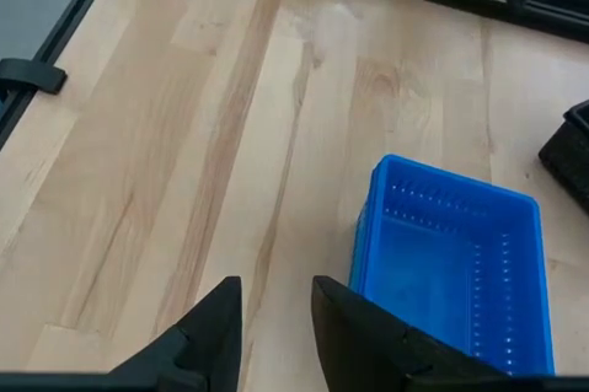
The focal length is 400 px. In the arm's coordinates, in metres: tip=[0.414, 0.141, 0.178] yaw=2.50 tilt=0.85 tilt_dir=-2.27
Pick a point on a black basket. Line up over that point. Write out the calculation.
Black basket: at (584, 155)
Where the gripper would land: (235, 374)
Offset right in the picture: about 0.294 m
Offset up in the picture: about 0.175 m
Picture right, in the arm's axes = (cos(yaw), sin(yaw)) = (cos(2.50), sin(2.50)) = (-0.801, 0.598)
Picture up, in the arm's axes = (-sin(yaw), cos(yaw)) = (-0.598, -0.801)
Move = offset right * picture right + offset up * picture up = 0.294 * (-0.801, 0.598) + 0.175 * (-0.598, -0.801) = (-0.340, 0.036) m
Goal = tip + move = (0.414, 0.141) + (-0.340, 0.036) = (0.074, 0.177) m
Distance to move = sqrt((-0.340)^2 + 0.036^2) = 0.342 m
Already lined up (within 0.02 m)? 0.342 >= 0.02, so no
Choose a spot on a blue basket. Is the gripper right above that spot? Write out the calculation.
Blue basket: at (448, 266)
Where the gripper would land: (235, 374)
Offset right in the picture: about 0.169 m
Offset up in the picture: about 0.084 m
Picture right, in the arm's axes = (cos(yaw), sin(yaw)) = (cos(2.50), sin(2.50)) = (-0.801, 0.598)
Picture up, in the arm's axes = (-sin(yaw), cos(yaw)) = (-0.598, -0.801)
Move = offset right * picture right + offset up * picture up = 0.169 * (-0.801, 0.598) + 0.084 * (-0.598, -0.801) = (-0.186, 0.034) m
Goal = tip + move = (0.414, 0.141) + (-0.186, 0.034) = (0.228, 0.175) m
Distance to move = sqrt((-0.186)^2 + 0.034^2) = 0.189 m
Lined up (within 0.02 m)? 0.189 >= 0.02, so no
